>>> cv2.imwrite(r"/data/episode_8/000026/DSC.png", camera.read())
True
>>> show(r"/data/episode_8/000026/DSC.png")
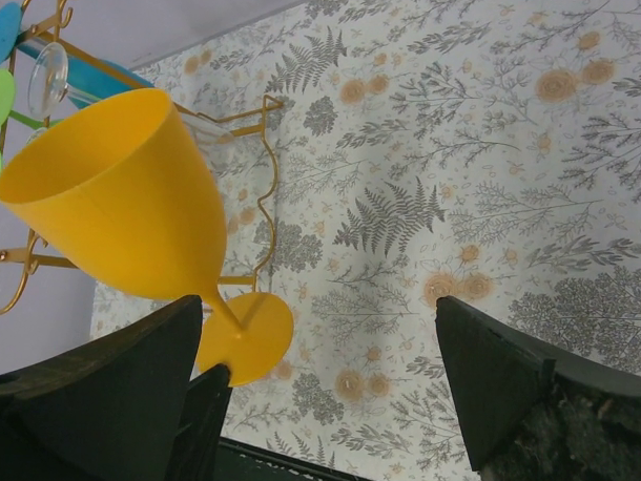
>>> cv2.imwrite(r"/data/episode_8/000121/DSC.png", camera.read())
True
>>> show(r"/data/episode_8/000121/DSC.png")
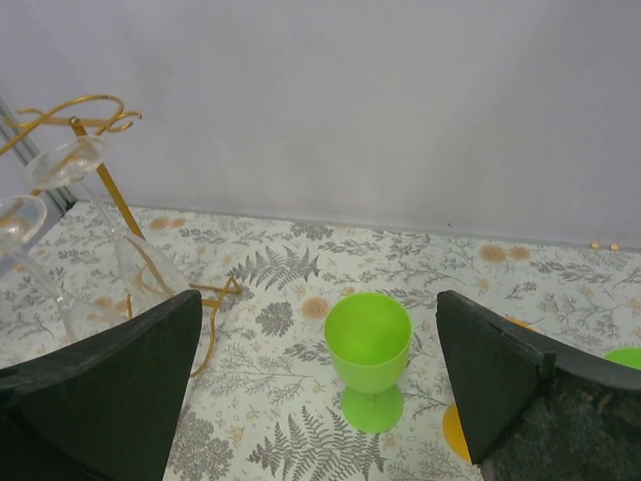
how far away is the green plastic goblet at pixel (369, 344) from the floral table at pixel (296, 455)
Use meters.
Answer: 0.158 metres.
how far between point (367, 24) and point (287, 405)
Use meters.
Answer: 0.484 metres.
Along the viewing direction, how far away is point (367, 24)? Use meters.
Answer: 0.509 metres.
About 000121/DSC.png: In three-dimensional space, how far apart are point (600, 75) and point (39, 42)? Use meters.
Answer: 0.801 metres.
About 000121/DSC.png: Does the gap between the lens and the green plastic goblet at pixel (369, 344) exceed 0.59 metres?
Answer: Nope.
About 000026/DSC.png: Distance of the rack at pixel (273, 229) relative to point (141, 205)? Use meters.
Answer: 0.471 metres.
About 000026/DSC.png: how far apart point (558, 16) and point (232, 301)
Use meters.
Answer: 0.486 metres.
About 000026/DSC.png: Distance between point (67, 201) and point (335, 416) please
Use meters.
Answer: 0.473 metres.
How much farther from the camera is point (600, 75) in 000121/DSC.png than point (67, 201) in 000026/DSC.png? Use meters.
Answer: 0.328 metres.
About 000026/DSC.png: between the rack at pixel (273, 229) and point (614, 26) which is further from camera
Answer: The rack at pixel (273, 229).
